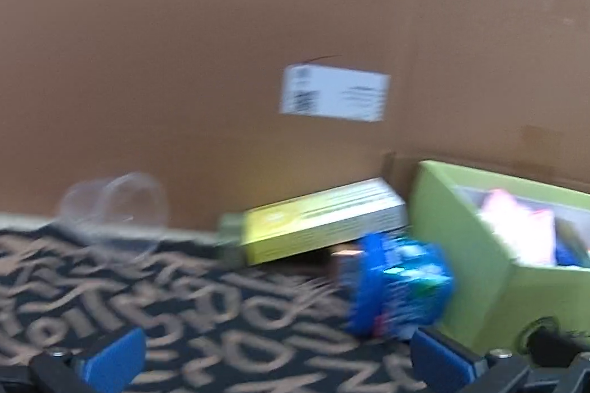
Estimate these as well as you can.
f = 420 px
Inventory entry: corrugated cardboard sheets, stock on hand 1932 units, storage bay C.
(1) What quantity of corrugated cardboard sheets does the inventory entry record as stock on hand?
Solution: The entry records 1932 units on hand.
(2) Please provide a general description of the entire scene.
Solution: Several household items rest on a dark fabric patterned with lighter lettering, in front of a brown cardboard surface bearing a white label. A transparent cup lies to the left, a yellow and white carton and a shiny blue object are near the centre, and an open green box stands to the right. Two blue-padded gripper fingers are visible along the bottom edge.
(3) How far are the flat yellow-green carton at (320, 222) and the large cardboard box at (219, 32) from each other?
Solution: It's about 6 inches.
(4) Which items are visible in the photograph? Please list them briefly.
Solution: Clear cup, yellow carton, blue object, green box, white label, patterned fabric, gripper fingers
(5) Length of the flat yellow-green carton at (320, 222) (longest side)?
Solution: 5 inches, roughly.
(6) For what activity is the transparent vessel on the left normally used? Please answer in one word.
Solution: Drinking
